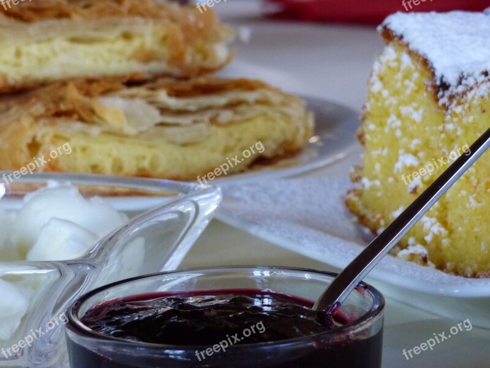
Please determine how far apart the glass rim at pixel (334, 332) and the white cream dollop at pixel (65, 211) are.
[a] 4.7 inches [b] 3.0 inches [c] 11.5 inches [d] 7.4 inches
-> [a] 4.7 inches
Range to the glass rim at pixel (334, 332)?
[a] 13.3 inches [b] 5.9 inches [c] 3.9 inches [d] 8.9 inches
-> [d] 8.9 inches
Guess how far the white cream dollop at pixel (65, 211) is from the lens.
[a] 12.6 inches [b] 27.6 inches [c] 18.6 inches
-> [a] 12.6 inches
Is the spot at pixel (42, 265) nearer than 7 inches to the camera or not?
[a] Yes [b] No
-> [b] No
